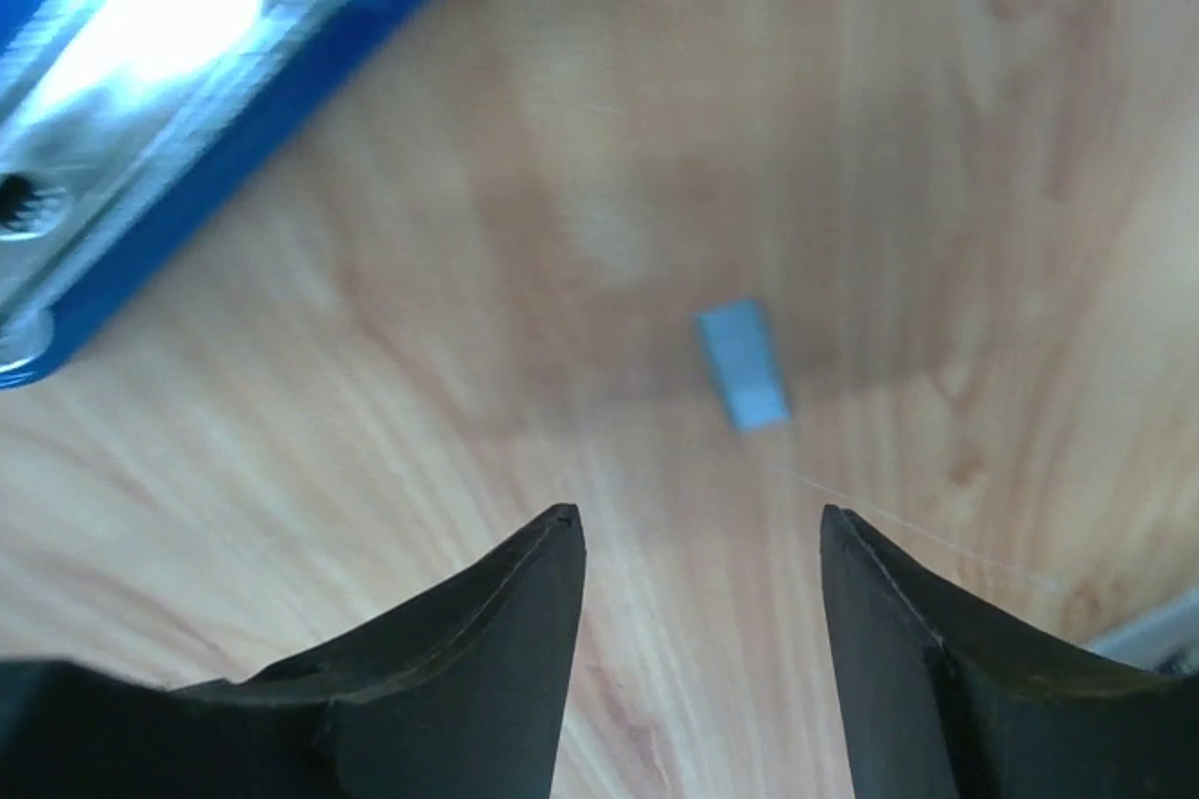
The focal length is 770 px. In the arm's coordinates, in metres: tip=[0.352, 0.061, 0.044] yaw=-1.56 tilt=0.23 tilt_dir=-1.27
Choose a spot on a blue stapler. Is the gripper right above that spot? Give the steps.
Blue stapler: pixel (128, 99)
Where the gripper would land: (650, 423)
Gap right in the picture ~ -0.053 m
Gap up in the picture ~ 0.089 m
Picture right, in the arm's axes = (cos(yaw), sin(yaw)) = (cos(-1.56), sin(-1.56)) = (0.011, -1.000)
Picture up, in the arm's axes = (-sin(yaw), cos(yaw)) = (1.000, 0.011)
Move = gap right * picture right + gap up * picture up = -0.053 * (0.011, -1.000) + 0.089 * (1.000, 0.011) = (0.088, 0.054) m
Target = tip + move = (0.352, 0.061) + (0.088, 0.054) = (0.440, 0.115) m
Distance to move = sqrt(0.088**2 + 0.054**2) = 0.103 m
Lined up (within 0.02 m)? 0.103 >= 0.02, so no
